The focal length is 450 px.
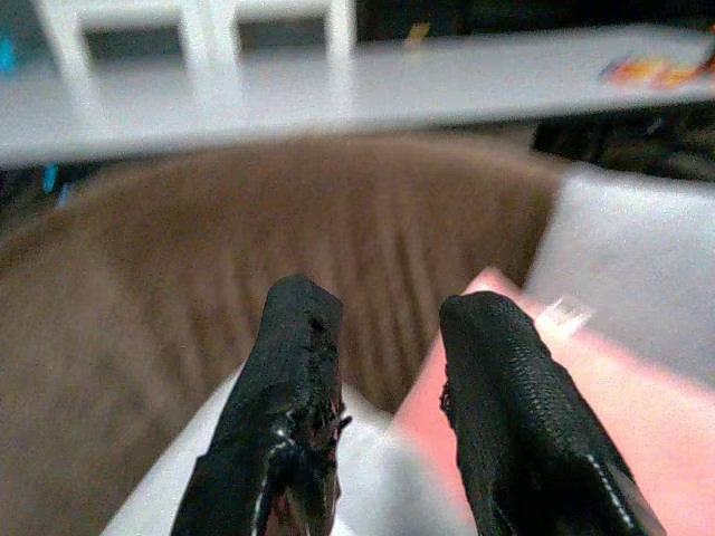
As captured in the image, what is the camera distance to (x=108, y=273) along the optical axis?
17.41 inches

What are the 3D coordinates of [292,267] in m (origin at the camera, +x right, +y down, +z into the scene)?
(-0.072, 0.003, 0.489)

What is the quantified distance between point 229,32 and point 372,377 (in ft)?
3.131

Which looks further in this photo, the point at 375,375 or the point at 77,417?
the point at 375,375

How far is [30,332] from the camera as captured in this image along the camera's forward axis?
15.60 inches

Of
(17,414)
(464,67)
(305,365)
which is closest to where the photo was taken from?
(305,365)

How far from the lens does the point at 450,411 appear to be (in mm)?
93

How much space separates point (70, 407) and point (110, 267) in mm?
132

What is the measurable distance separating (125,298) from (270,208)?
0.171 m

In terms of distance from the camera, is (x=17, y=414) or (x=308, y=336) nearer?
(x=308, y=336)

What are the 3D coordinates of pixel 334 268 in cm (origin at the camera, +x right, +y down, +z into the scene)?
(-2.6, 0.4, 49.7)

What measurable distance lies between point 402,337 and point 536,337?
43.5 centimetres

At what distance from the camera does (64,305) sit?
0.417 meters

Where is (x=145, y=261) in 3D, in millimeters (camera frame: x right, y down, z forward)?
(-215, -3, 456)

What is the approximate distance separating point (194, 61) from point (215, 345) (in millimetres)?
890

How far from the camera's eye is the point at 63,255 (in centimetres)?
43.8

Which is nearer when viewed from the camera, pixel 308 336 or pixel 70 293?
pixel 308 336

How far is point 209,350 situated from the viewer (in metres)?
0.465

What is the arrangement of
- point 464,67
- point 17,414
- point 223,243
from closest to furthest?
point 17,414 < point 223,243 < point 464,67

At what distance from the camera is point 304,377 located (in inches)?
2.52

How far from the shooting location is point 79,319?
41.9 cm

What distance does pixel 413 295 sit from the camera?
1.645 feet

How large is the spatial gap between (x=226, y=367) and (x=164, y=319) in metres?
0.079
